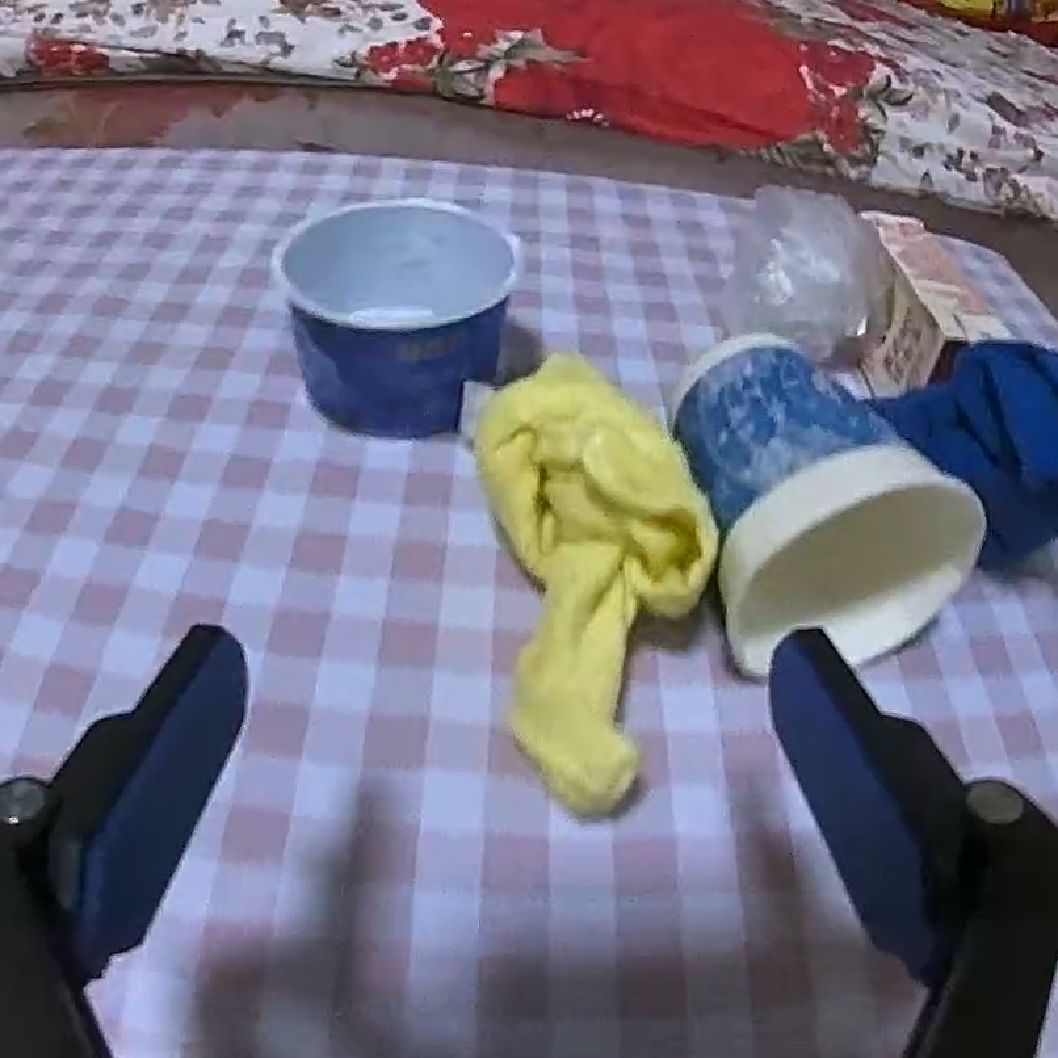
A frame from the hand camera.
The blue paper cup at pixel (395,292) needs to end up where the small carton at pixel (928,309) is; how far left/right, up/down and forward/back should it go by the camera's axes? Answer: Right 19.8 cm, down 0.8 cm and back 3.6 cm
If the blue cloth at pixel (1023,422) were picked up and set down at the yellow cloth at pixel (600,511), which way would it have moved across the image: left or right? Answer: Left
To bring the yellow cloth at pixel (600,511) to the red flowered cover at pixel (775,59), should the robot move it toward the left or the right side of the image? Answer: Right
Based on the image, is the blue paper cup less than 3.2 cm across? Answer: No
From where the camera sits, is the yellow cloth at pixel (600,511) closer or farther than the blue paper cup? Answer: Closer
